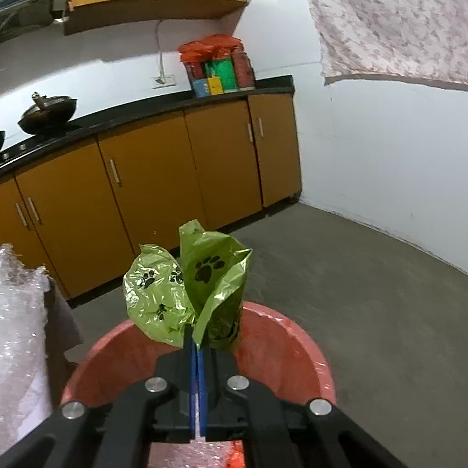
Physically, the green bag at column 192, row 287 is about 4.7 centimetres in length.
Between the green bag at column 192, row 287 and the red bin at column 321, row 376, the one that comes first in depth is the green bag.
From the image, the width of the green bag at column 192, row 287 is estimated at 2.7 centimetres.
